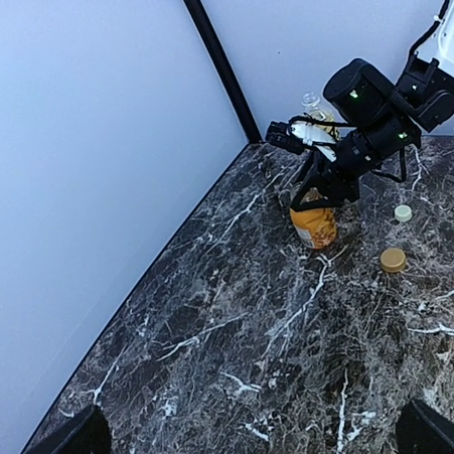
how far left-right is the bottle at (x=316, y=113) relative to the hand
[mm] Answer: My estimate is 91 mm to the right.
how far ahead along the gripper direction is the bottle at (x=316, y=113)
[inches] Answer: Roughly 16.3 in.
